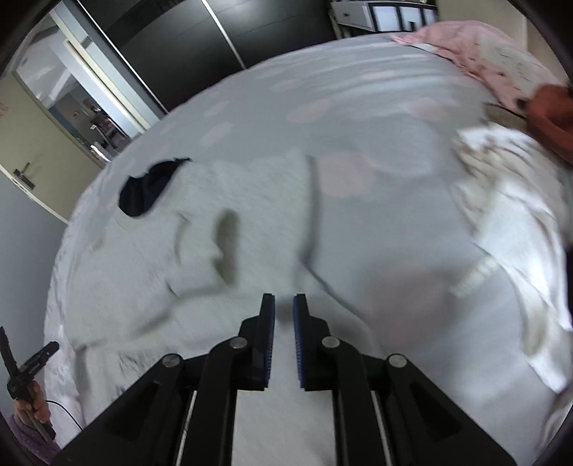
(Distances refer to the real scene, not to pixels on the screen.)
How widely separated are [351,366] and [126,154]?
90.4 cm

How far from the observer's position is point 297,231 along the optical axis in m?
0.206

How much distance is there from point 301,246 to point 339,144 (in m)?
0.141

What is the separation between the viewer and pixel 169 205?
279mm

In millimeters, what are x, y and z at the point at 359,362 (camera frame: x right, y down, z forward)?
(26, 42, 65)

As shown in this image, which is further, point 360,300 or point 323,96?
point 323,96

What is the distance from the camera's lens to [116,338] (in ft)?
0.761

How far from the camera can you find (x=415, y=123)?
0.724ft

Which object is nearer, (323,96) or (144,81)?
(323,96)

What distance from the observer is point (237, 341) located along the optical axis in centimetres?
7.7

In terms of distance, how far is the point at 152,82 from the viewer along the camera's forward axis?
44.14 inches

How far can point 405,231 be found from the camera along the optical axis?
0.173 meters

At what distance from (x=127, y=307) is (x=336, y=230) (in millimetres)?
286

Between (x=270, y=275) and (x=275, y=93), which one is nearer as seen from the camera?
(x=270, y=275)

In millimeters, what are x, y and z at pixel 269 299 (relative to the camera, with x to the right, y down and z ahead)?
(-8, 31, 114)

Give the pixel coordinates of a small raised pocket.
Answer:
(227, 247)

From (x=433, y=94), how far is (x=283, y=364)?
422mm

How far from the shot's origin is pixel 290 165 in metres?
0.250
